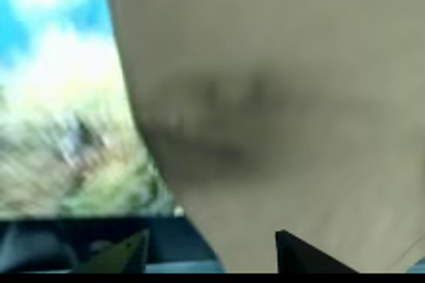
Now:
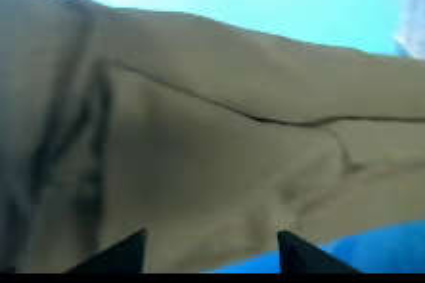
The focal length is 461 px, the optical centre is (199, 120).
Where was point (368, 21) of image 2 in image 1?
out of view
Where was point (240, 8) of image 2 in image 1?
out of view
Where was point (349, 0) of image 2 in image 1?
out of view
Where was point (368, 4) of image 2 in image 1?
out of view
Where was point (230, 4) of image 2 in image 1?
out of view
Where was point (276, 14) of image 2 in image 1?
out of view
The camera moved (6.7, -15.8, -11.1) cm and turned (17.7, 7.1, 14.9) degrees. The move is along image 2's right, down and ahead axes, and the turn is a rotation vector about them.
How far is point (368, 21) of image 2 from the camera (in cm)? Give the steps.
In image 1: out of view, so can't triangulate
Depth ≈ 38.9 cm
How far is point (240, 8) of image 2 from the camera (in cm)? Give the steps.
In image 1: out of view, so can't triangulate
Depth ≈ 31.2 cm
